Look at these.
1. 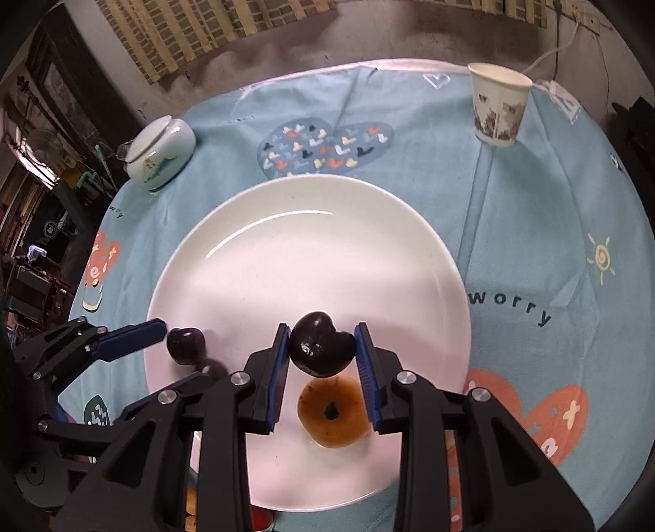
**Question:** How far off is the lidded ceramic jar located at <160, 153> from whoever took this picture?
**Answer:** 0.296 meters

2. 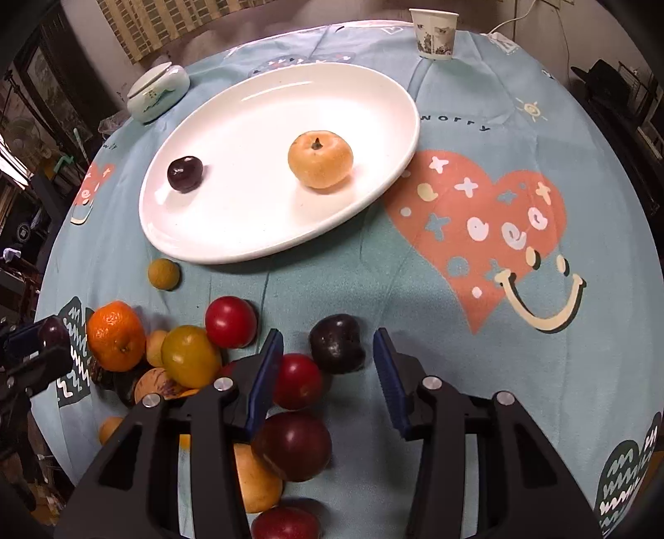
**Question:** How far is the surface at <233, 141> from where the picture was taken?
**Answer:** 0.223 meters

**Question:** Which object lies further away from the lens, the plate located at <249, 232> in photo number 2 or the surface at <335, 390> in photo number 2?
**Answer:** the plate located at <249, 232> in photo number 2

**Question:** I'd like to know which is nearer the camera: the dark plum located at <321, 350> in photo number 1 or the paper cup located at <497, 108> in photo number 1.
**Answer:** the dark plum

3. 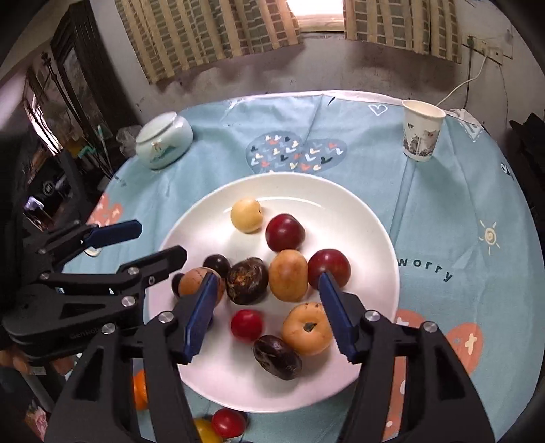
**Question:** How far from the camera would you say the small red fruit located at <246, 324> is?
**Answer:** 0.162 meters

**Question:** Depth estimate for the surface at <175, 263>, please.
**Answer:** 0.132 meters

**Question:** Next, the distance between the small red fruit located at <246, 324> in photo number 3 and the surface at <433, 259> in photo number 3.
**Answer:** 0.202 meters

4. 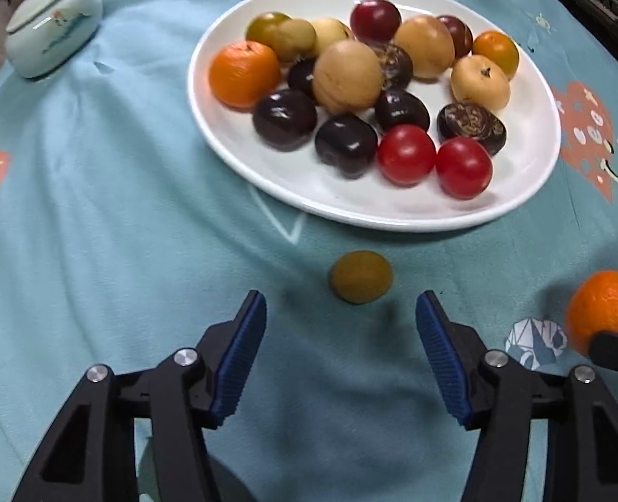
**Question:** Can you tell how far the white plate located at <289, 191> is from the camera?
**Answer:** 0.134 meters

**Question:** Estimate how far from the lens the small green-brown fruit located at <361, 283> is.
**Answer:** 0.138 meters

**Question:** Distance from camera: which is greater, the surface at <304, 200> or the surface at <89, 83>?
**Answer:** the surface at <89, 83>

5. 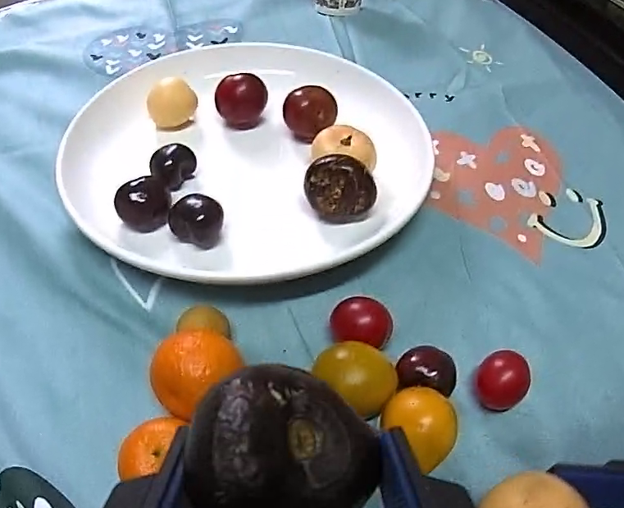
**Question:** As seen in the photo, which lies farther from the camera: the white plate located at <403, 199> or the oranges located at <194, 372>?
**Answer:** the white plate

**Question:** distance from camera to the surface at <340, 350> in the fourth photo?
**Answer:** 0.145 meters

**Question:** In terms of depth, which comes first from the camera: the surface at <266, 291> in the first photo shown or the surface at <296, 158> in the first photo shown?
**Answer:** the surface at <266, 291> in the first photo shown

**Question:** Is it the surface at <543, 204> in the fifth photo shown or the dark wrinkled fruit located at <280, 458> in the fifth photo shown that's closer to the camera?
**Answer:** the dark wrinkled fruit located at <280, 458> in the fifth photo shown

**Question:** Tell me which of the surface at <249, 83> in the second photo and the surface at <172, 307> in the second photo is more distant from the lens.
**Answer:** the surface at <249, 83> in the second photo

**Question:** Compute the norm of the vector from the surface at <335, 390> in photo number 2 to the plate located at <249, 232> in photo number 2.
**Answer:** 0.117 meters

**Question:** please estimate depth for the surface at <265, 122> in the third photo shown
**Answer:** 0.395 meters

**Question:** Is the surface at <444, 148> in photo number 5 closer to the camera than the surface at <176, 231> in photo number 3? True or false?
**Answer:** false

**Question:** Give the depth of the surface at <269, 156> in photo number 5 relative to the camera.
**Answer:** 0.355 meters

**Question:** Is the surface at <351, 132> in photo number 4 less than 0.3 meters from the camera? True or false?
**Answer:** true

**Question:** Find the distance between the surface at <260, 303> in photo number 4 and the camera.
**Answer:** 0.115 meters

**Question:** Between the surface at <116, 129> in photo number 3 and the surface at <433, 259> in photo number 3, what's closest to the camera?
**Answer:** the surface at <433, 259> in photo number 3

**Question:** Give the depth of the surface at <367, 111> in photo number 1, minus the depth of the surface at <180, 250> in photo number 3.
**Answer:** 0.134 meters

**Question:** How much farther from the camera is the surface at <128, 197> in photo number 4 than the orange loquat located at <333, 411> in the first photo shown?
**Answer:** 0.050 meters

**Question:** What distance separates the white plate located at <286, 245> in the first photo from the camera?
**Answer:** 0.209 meters

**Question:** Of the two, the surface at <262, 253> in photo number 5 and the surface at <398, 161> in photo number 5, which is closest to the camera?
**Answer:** the surface at <262, 253> in photo number 5

